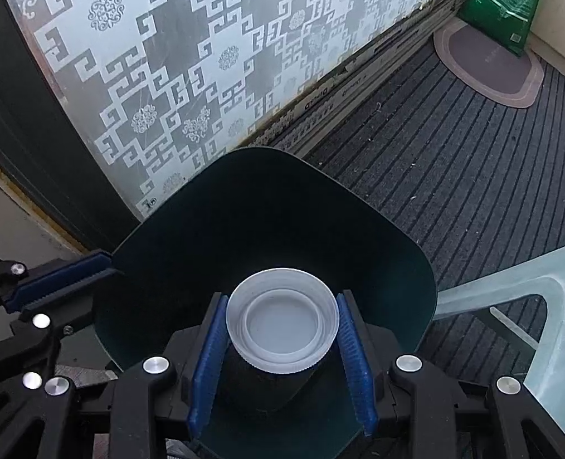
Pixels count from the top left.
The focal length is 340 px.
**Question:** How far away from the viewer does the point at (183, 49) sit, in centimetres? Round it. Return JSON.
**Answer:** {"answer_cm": 26}

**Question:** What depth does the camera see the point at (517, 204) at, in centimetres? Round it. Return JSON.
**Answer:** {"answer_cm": 61}

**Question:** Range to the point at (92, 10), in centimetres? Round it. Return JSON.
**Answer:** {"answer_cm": 17}

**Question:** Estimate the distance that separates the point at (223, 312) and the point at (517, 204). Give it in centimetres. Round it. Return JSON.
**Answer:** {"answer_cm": 74}

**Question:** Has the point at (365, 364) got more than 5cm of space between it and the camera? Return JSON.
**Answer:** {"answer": true}

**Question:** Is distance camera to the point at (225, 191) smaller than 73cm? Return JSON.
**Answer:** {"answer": true}

